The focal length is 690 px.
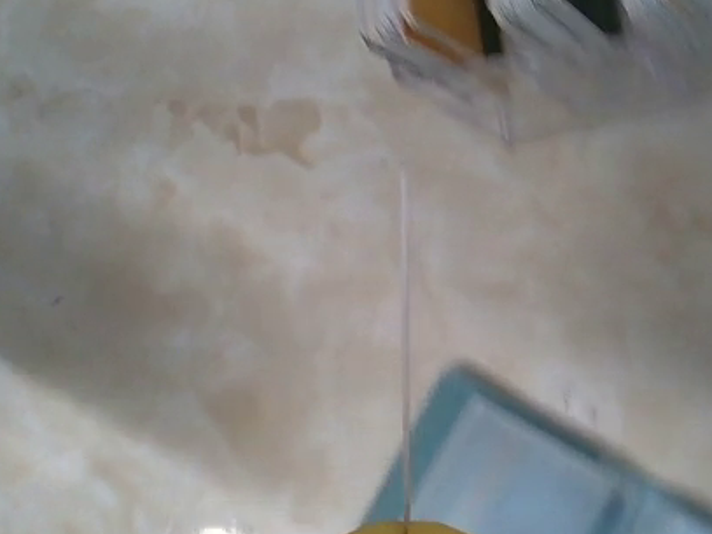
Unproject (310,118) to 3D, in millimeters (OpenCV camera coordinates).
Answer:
(-18, -60, 285)

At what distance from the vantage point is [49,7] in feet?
1.163

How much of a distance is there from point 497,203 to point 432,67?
0.058m

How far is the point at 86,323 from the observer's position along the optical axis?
0.308 m

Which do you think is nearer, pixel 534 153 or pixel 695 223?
pixel 695 223

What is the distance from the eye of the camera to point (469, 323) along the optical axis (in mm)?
243

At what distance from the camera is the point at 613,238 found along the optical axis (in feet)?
0.755

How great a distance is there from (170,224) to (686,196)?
0.204m

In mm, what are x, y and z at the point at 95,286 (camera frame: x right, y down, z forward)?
(-114, 9, 310)

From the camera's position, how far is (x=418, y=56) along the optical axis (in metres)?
0.202

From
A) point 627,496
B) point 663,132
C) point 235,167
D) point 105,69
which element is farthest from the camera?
point 105,69

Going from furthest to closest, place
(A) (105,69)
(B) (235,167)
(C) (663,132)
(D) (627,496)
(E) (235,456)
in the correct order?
(A) (105,69)
(B) (235,167)
(E) (235,456)
(C) (663,132)
(D) (627,496)

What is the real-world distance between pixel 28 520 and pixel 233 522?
3.97 inches

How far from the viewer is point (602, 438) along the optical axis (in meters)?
0.219

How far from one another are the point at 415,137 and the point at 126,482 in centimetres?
18.2

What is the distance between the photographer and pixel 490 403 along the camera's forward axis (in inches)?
8.96

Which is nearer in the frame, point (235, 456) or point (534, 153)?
point (534, 153)

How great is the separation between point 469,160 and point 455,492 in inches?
4.69

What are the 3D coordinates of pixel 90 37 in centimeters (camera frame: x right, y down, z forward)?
(-12.6, -10.9, 34.0)

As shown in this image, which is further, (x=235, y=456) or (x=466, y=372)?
(x=235, y=456)

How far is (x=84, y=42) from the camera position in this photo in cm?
34.1

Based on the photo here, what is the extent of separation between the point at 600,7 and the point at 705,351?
0.367 feet

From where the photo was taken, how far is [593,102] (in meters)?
0.241
